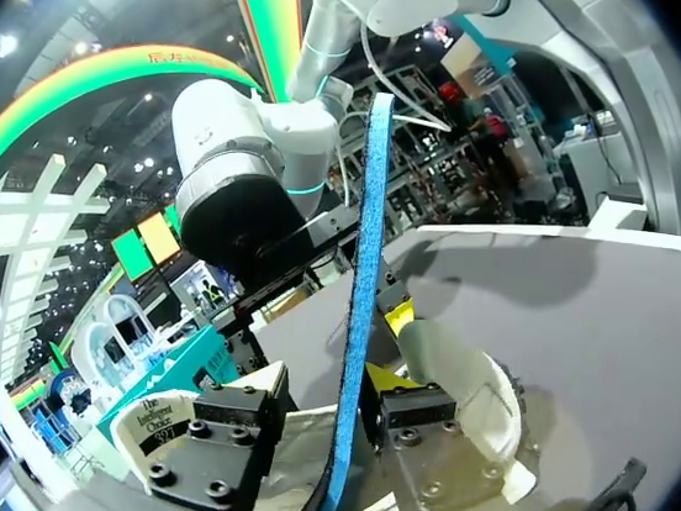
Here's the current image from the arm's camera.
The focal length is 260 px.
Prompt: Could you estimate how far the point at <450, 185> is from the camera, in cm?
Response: 251.4 cm

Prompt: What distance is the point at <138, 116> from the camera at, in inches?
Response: 128.8 in

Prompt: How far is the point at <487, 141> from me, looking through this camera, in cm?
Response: 238.6 cm

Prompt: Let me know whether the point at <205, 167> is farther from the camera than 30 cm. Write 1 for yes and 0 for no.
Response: 0

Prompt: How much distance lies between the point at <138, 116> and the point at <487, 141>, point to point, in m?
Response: 5.628 m

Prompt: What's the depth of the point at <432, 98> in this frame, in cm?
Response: 211.9 cm

